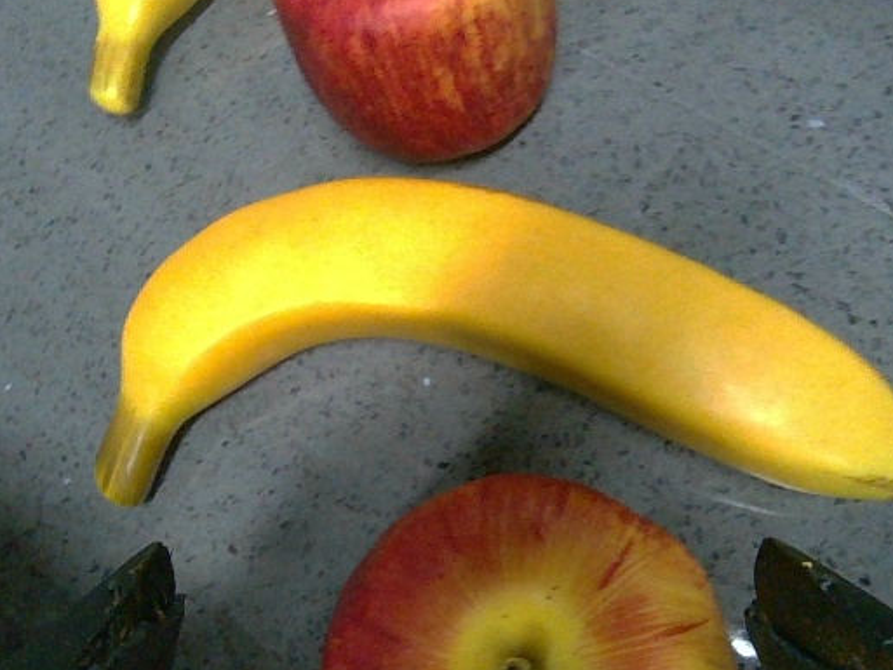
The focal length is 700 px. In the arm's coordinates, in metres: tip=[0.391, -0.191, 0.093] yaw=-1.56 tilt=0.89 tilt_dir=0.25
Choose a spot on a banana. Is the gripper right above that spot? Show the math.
Banana: at (528, 317)
Spot straight below the gripper: (458, 558)
Error right in the picture ≈ 0.012 m
Error up in the picture ≈ 0.054 m
Picture right, in the arm's axes = (cos(yaw), sin(yaw)) = (cos(-1.56), sin(-1.56)) = (0.011, -1.000)
Picture up, in the arm's axes = (-sin(yaw), cos(yaw)) = (1.000, 0.011)
Move = error right * picture right + error up * picture up = 0.012 * (0.011, -1.000) + 0.054 * (1.000, 0.011) = (0.054, -0.011) m
New position = tip + move = (0.391, -0.191) + (0.054, -0.011) = (0.445, -0.202) m
Length of the move = sqrt(0.054^2 + (-0.011)^2) = 0.055 m
Lined up (within 0.02 m)? 0.055 >= 0.02, so no
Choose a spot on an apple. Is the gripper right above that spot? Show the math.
Apple: at (528, 665)
Spot straight below the gripper: (458, 558)
Error right in the picture ≈ 0.010 m
Error up in the picture ≈ -0.016 m
Picture right, in the arm's axes = (cos(yaw), sin(yaw)) = (cos(-1.56), sin(-1.56)) = (0.011, -1.000)
Picture up, in the arm's axes = (-sin(yaw), cos(yaw)) = (1.000, 0.011)
Move = error right * picture right + error up * picture up = 0.010 * (0.011, -1.000) + (-0.016) * (1.000, 0.011) = (-0.016, -0.010) m
New position = tip + move = (0.391, -0.191) + (-0.016, -0.010) = (0.375, -0.201) m
Length of the move = sqrt((-0.016)^2 + (-0.010)^2) = 0.019 m
Lined up (within 0.02 m)? 0.019 < 0.02, so yes
